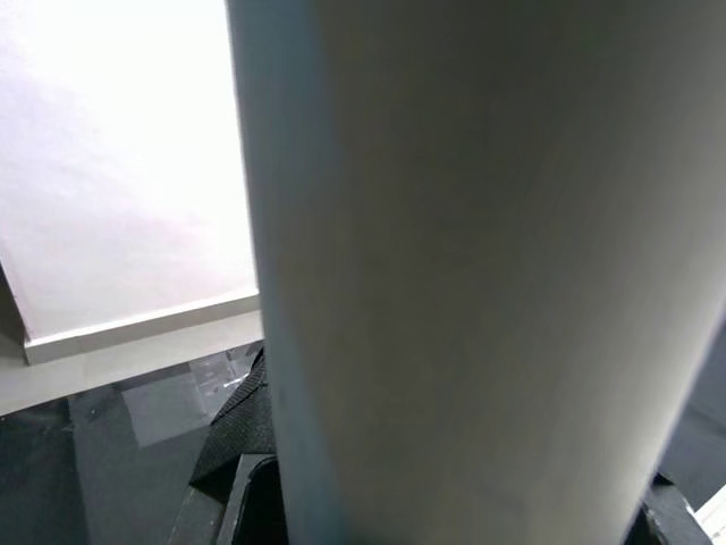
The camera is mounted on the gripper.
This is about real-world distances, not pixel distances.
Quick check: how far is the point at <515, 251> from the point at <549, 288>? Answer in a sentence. It comes to 0.7 cm.
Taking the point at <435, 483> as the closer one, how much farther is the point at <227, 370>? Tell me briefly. 26.0 cm more distance.
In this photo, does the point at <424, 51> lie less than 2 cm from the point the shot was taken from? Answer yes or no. No
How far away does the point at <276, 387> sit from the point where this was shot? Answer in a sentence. That's 6.9 cm.
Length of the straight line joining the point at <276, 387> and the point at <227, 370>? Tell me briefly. About 28.1 cm, straight-line.
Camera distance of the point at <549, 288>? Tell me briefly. 6.0 cm, roughly.
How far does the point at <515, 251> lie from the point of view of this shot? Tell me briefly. Roughly 5.8 cm from the viewpoint.
